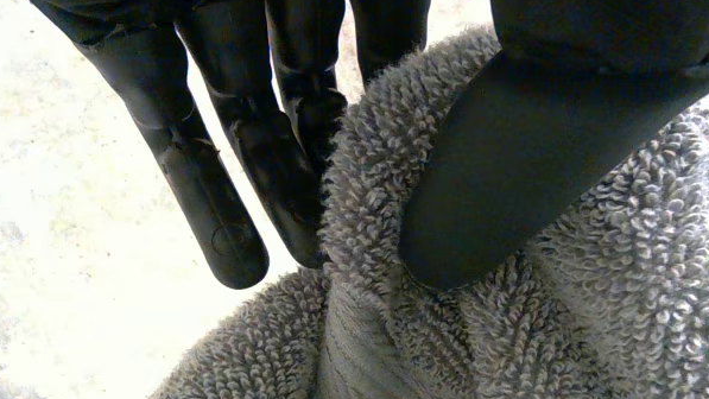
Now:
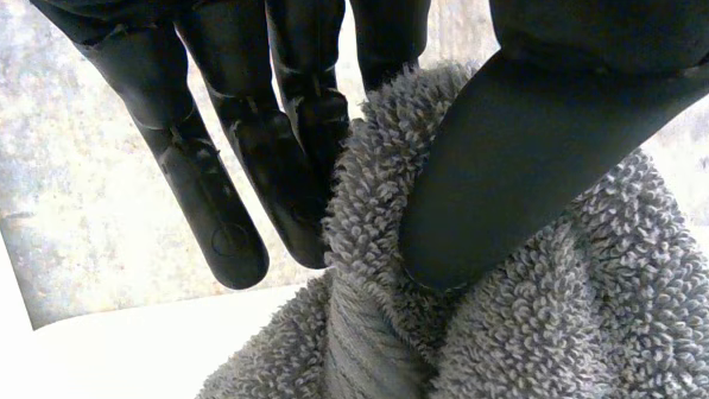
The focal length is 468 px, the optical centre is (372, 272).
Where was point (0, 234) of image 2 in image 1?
out of view
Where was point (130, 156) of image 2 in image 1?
[87, 285]
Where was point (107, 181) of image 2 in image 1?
[71, 314]
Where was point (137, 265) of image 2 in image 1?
[119, 384]
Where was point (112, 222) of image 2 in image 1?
[85, 351]
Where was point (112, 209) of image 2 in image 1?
[82, 339]
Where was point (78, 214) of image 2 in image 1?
[51, 352]
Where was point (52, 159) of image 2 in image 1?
[13, 309]
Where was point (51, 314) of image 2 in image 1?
out of view
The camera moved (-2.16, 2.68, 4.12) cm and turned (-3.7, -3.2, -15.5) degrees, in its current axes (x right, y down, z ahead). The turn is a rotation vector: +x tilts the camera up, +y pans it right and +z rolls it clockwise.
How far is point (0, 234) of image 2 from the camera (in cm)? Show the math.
Match in image 1: out of view, so can't triangulate
Depth by eye ≈ 54.2 cm
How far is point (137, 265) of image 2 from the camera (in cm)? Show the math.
Match in image 1: (119, 384)
Lens distortion: small
With the camera's turn undone = (119, 384) rotated by (3.7, 3.2, 15.5) degrees = (138, 285)
Shift in y = 285 - 265 = 20 px
Pixels from centre = 285 - 272 = 13 px
Depth = (focal length × move down - pixels from centre × move ahead) / shift = (468 × 2.68 - 13 × 4.12) / 20 = (1254.24 - 53.56) / 20 = 1200.68 / 20 = 60.0 cm
